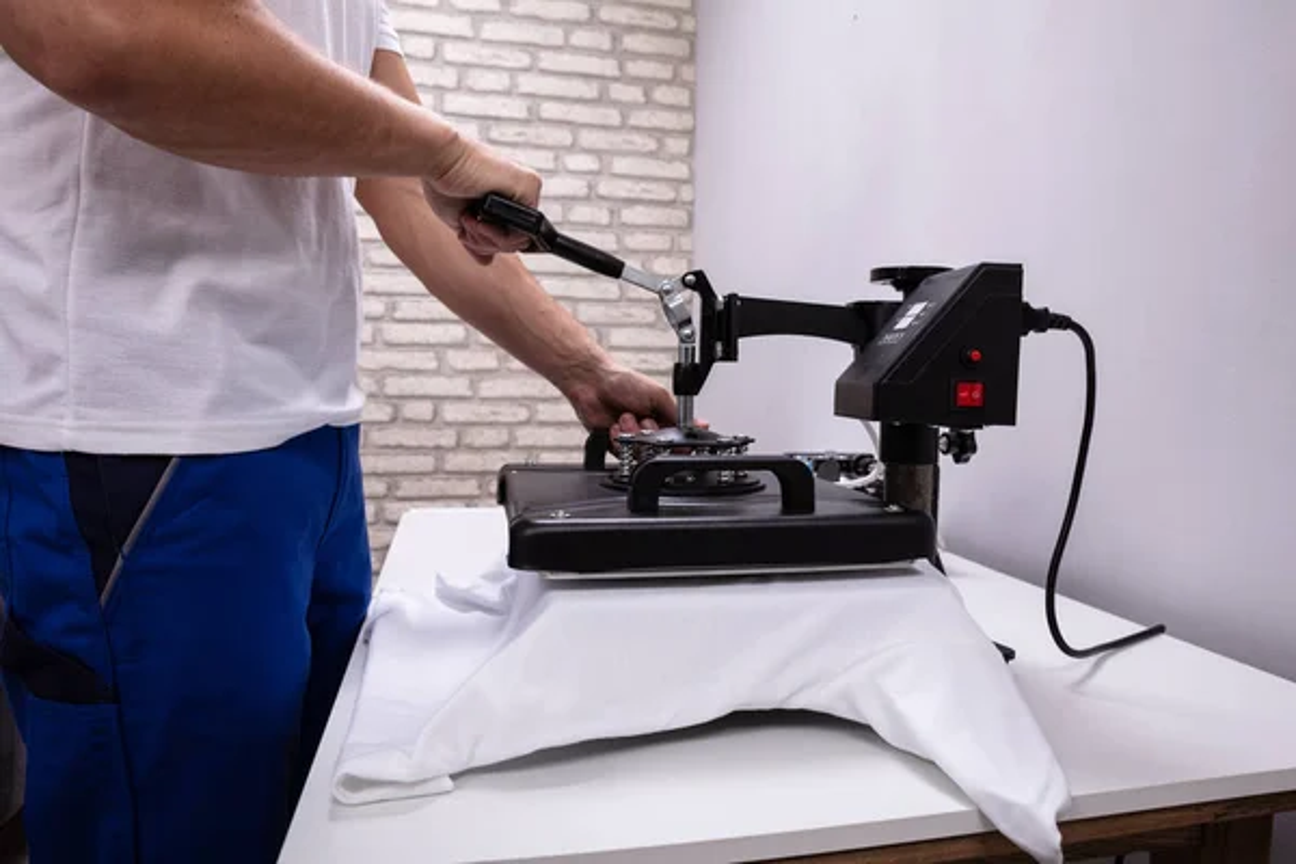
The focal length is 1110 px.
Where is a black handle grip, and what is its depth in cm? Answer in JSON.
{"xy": [672, 465], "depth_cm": 89.5}
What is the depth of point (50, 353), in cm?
92.5
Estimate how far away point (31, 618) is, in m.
0.927
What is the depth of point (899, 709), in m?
0.829
